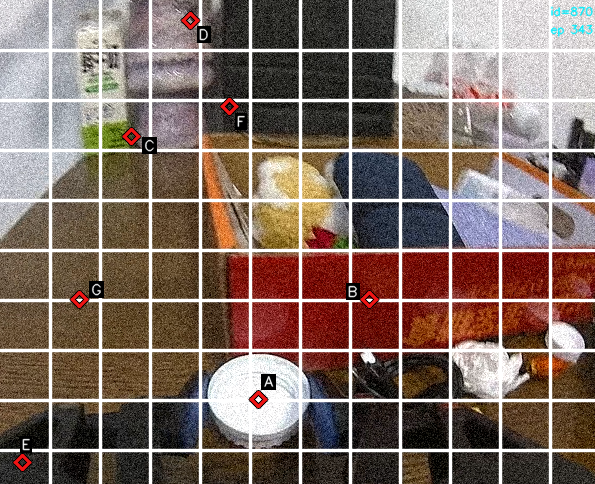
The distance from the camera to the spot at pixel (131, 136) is 59.9 centimeters.
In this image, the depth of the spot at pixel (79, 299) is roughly 23.2 centimeters.
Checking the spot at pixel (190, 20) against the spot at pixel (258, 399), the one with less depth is the spot at pixel (258, 399).
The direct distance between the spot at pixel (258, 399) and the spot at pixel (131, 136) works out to 58.3 centimeters.
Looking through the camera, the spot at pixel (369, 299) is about 17.0 centimeters away.
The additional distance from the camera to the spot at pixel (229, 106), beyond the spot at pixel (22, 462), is 49.9 centimeters.
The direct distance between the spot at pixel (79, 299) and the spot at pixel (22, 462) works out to 20.3 centimeters.
